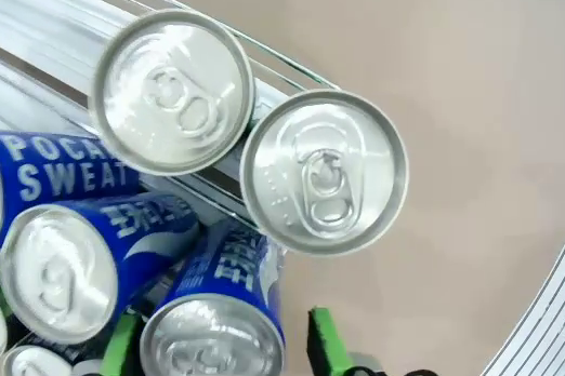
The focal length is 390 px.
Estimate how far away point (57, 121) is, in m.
0.262
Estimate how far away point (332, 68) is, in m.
0.242
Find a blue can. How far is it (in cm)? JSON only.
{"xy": [211, 340], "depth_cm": 12.9}
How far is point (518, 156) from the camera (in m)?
0.238
